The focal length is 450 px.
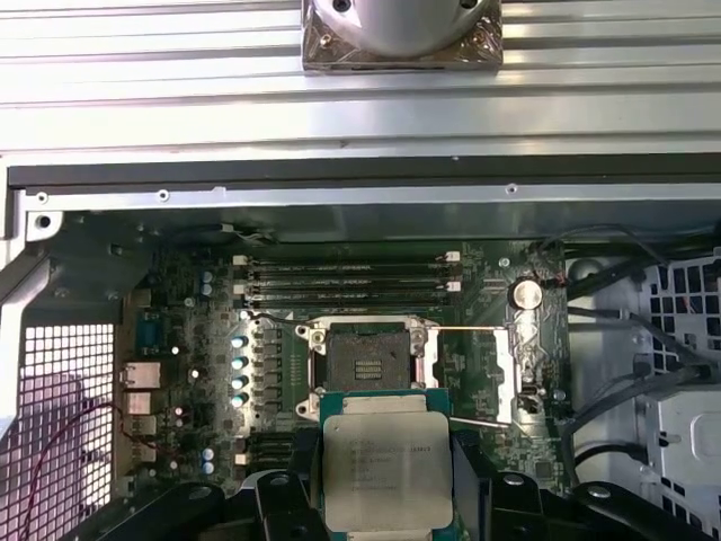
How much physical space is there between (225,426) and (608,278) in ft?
0.97

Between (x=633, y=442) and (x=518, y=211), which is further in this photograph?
(x=633, y=442)

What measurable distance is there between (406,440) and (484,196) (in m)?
0.10

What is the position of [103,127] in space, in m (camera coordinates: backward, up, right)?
(-0.352, 0.117, -0.203)

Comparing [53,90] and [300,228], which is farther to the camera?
[53,90]

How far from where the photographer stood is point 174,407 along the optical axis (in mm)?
314

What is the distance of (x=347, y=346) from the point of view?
12.45 inches

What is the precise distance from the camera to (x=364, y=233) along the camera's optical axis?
11.99 inches

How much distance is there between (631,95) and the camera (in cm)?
34.6

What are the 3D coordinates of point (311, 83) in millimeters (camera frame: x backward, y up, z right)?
(-355, 153, -37)

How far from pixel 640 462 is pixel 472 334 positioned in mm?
155

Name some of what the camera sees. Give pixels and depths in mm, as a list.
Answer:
- cpu cover [479, 373]: 316 mm

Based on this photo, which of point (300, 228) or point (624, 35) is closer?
point (300, 228)

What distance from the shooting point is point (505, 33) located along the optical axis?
1.155 ft

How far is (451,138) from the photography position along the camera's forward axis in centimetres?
34.6

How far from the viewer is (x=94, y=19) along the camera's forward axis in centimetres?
36.0

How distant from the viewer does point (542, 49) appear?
35.2 cm

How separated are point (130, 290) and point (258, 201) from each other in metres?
0.14
